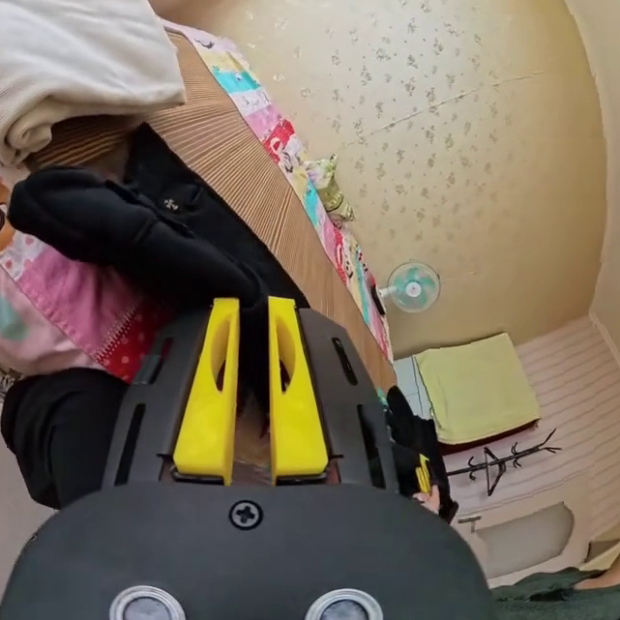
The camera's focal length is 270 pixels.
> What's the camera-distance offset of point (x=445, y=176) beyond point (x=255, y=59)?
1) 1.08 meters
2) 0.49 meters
2) 0.49 meters
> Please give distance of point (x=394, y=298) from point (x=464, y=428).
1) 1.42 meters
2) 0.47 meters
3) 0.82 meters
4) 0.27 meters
1) 1.42 meters
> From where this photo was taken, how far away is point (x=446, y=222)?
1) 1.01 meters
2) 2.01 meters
2) 2.01 meters
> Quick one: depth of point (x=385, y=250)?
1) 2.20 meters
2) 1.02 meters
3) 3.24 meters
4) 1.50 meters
1) 2.20 meters
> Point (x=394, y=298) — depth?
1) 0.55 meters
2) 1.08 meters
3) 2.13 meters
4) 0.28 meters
3) 2.13 meters
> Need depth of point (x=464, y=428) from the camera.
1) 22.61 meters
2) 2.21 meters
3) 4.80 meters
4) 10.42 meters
2) 2.21 meters
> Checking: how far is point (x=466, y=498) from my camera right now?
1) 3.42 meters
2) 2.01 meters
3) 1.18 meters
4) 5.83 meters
2) 2.01 meters
